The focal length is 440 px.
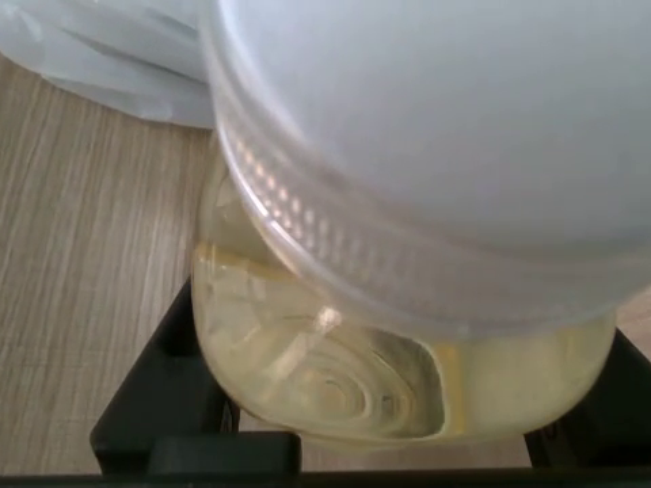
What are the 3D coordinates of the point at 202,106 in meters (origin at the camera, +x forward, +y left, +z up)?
(0.276, 0.077, 0.086)

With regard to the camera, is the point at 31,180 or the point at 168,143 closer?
the point at 31,180

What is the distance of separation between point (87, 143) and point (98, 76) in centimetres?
3.9

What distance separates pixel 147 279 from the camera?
0.24 meters

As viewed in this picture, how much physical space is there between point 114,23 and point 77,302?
14.4cm

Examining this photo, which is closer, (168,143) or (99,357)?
(99,357)

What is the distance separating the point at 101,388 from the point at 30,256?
0.244 ft

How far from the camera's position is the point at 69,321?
21.5 centimetres

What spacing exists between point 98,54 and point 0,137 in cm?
6.8

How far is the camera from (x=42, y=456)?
0.19 meters

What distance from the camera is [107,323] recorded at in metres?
0.22

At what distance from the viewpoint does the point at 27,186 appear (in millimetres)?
232

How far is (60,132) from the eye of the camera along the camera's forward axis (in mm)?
254

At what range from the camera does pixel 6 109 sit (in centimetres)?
24.3

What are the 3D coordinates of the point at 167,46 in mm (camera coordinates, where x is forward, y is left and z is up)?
(234, 84, 105)

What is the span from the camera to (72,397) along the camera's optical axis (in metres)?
0.20

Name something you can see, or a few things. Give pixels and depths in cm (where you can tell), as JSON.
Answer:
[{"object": "counter", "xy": [14, 271], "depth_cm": 21.1}, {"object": "bag", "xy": [95, 54], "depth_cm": 24.2}, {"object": "bottle", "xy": [339, 359]}]
